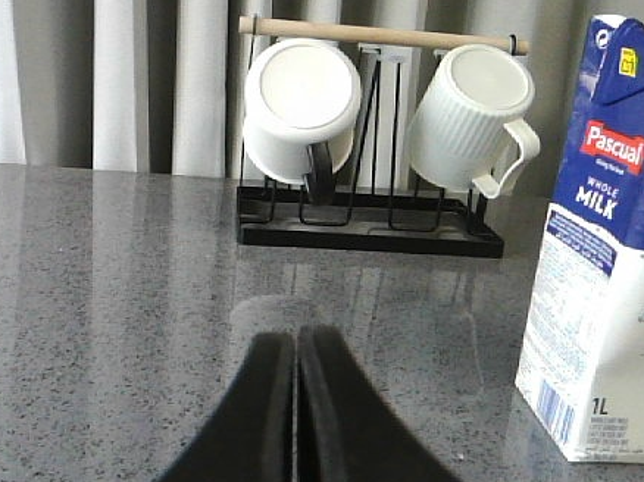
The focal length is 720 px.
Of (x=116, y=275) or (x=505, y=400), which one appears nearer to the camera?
(x=505, y=400)

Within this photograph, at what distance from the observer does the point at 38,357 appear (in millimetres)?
388

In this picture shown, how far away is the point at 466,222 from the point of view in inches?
25.74

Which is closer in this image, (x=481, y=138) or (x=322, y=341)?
(x=322, y=341)

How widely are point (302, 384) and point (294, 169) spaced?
46.3 centimetres

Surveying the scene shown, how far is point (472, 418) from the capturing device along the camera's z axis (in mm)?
375

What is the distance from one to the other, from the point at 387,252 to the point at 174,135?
294mm

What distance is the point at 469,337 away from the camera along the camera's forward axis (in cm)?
46.2

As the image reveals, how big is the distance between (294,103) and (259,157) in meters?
0.064

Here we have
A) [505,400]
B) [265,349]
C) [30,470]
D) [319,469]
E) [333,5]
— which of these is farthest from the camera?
[333,5]

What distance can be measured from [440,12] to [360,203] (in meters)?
0.232

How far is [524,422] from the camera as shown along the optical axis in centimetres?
37.4

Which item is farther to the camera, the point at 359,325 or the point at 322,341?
the point at 359,325

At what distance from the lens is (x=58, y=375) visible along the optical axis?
375 millimetres

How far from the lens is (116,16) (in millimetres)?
691

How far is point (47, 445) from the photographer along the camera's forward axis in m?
0.322

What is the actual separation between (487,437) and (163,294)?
0.226 m

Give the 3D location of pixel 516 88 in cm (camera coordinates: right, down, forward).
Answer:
(14.6, -11.4, 54.3)

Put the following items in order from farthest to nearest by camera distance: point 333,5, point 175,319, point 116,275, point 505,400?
point 333,5 → point 116,275 → point 175,319 → point 505,400

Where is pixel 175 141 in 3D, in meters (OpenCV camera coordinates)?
(-0.154, -0.104, 0.756)

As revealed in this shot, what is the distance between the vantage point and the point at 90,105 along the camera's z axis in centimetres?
75.8

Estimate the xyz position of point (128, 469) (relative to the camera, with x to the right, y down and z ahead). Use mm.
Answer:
(-81, 96, 311)

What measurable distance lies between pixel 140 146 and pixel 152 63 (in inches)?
3.35
